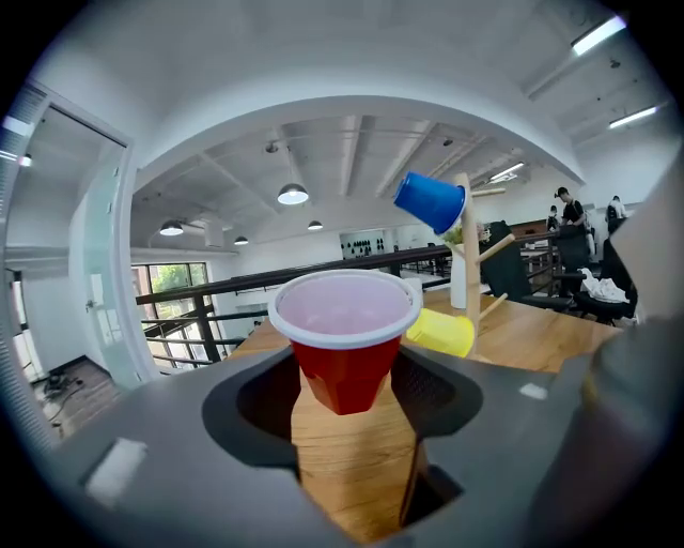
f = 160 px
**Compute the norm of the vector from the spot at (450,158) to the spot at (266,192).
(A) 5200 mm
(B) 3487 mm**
A

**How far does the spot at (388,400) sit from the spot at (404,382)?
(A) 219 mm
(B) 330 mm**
A

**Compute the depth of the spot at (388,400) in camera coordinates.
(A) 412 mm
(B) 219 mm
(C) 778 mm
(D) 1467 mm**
B

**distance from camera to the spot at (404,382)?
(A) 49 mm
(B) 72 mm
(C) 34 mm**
B

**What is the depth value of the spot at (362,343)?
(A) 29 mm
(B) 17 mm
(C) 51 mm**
C

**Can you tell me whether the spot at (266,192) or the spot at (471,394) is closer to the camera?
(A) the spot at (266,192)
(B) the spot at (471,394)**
B

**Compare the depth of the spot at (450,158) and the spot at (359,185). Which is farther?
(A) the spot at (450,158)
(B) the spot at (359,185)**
B

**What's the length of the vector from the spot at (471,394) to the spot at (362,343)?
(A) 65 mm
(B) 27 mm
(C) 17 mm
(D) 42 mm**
D

